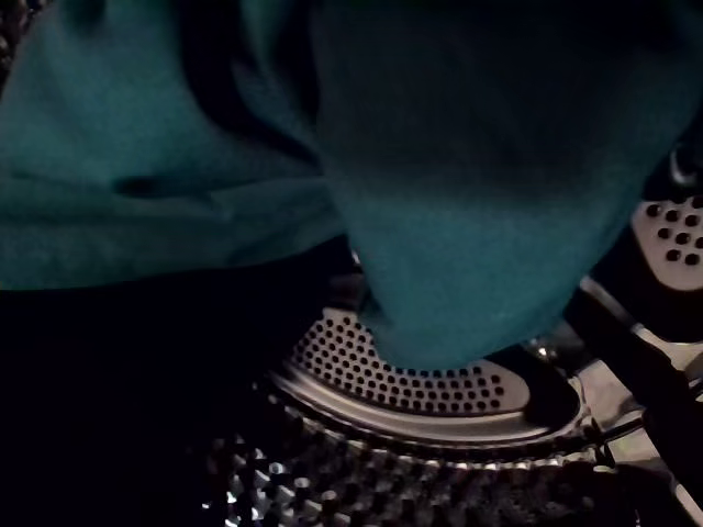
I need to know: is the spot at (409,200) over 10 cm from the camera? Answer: no
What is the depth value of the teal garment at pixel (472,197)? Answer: Roughly 5.5 cm from the viewpoint.
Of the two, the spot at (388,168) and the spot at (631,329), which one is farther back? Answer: The spot at (631,329), by depth.
